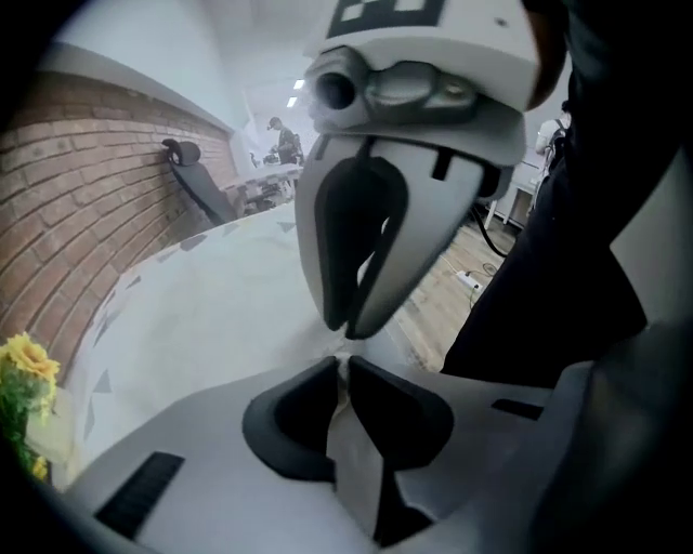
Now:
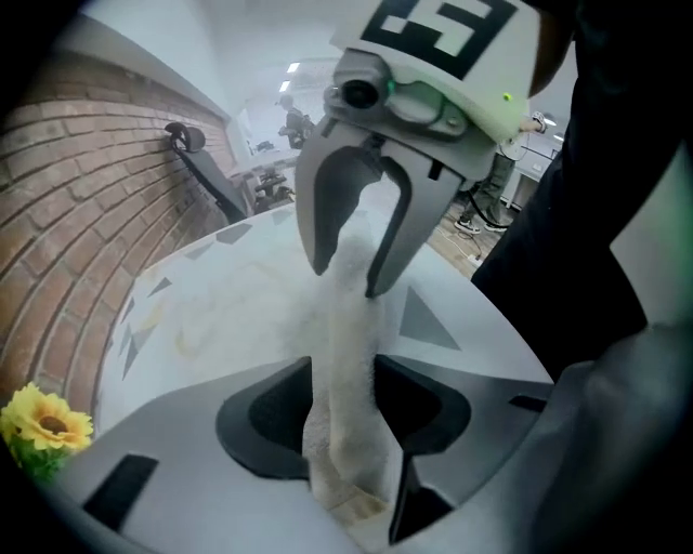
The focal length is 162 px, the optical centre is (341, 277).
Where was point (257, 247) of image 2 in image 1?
[200, 254]
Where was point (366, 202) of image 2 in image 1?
hidden
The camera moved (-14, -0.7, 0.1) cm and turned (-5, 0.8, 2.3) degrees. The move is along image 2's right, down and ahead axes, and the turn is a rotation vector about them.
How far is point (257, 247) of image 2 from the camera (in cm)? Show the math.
Match in image 1: (200, 254)
Lens distortion: too large to triangulate
Depth by eye ≈ 24.5 cm
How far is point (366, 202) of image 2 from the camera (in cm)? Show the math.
Match in image 1: hidden, so can't triangulate
Depth by eye ≈ 31.0 cm
